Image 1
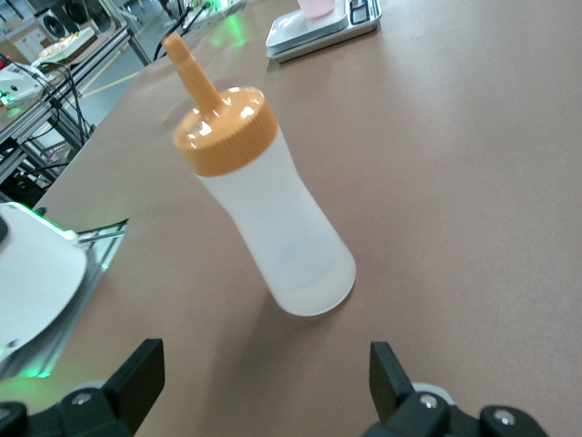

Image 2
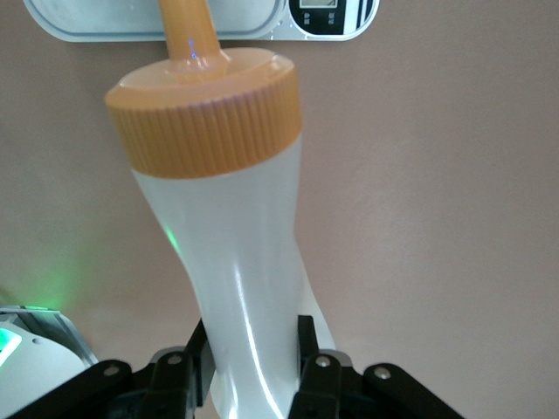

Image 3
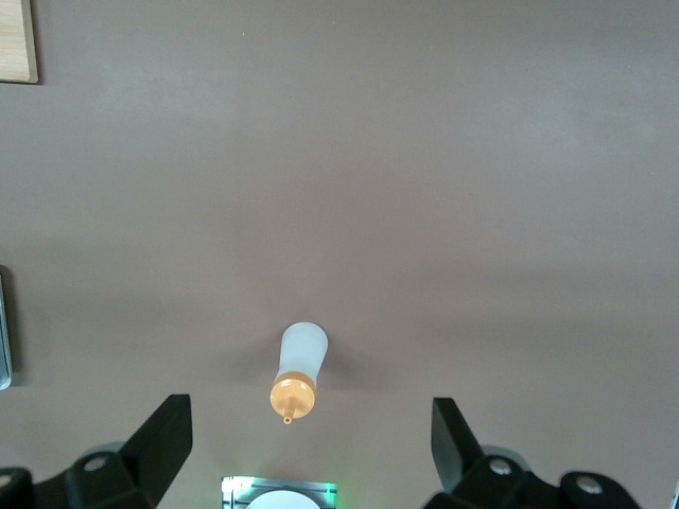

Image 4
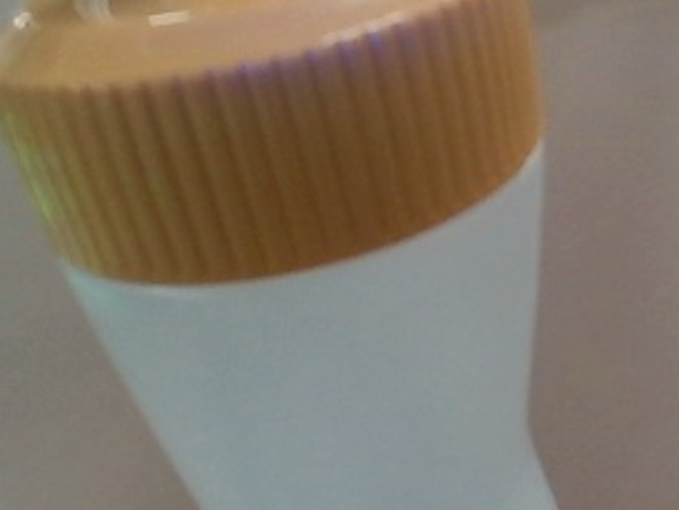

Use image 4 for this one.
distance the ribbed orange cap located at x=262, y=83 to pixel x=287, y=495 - 40 mm.
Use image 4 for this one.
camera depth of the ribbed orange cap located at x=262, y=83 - 72 mm.
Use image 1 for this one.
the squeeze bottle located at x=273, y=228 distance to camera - 207 mm.
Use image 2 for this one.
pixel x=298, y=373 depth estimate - 143 mm.
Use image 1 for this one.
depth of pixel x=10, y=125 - 1212 mm.
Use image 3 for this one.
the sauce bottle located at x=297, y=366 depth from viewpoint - 515 mm.
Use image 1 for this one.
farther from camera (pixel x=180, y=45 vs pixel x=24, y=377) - Pixel x=24, y=377.
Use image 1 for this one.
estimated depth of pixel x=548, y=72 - 347 mm.
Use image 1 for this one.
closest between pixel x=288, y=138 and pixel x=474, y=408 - Pixel x=474, y=408.
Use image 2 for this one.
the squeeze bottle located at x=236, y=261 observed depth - 125 mm.
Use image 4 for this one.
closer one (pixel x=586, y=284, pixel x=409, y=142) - Pixel x=409, y=142.
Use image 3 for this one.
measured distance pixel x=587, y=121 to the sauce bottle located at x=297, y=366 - 509 mm.
